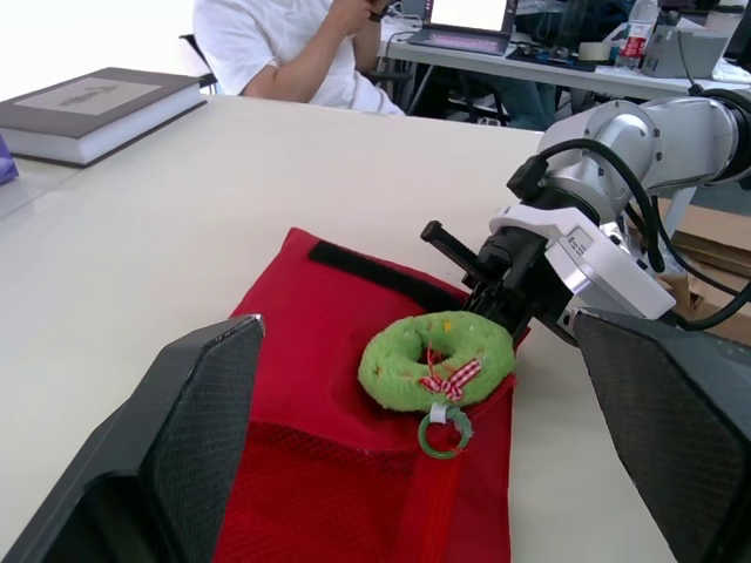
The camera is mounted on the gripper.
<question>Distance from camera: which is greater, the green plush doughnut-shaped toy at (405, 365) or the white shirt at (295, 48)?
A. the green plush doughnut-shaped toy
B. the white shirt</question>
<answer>B</answer>
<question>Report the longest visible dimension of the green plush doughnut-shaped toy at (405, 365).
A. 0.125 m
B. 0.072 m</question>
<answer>B</answer>
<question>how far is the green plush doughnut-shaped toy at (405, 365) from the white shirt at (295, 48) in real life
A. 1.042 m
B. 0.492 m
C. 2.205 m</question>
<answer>A</answer>
